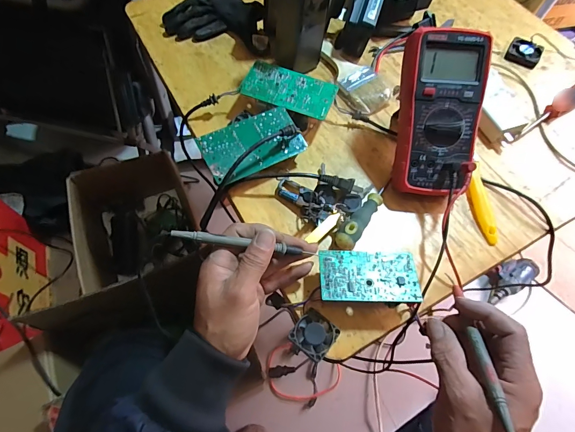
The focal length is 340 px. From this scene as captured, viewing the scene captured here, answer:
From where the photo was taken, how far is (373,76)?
50.9cm

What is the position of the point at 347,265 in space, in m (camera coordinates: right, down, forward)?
(0.062, 0.051, 0.355)

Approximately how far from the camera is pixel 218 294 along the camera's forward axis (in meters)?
0.299

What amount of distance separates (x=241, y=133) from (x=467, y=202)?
29.6 cm

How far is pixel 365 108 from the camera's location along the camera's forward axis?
0.498 m

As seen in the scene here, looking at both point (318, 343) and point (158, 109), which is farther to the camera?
point (158, 109)

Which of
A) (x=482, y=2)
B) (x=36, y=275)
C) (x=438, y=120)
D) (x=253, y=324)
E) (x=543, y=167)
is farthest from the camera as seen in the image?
(x=36, y=275)

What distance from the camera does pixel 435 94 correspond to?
39.6 cm

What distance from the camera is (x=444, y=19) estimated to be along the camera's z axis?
2.027ft

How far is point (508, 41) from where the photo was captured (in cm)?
59.2

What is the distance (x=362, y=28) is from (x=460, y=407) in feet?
1.593

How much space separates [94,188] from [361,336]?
81.2 cm

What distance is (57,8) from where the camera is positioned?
636 millimetres

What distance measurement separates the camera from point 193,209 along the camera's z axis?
3.342 ft

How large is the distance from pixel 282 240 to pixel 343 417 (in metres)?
0.632

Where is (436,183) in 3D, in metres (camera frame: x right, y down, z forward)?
(0.176, -0.038, 0.411)

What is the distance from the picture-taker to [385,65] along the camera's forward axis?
1.811 feet

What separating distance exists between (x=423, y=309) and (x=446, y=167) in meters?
0.166

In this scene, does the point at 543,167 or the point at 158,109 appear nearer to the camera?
the point at 543,167

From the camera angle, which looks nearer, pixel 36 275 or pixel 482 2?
pixel 482 2

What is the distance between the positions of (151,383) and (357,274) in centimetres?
21.6

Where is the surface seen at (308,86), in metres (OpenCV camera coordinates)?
(0.028, -0.176, 0.472)

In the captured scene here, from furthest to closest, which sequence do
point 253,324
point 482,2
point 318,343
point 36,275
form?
1. point 36,275
2. point 482,2
3. point 318,343
4. point 253,324
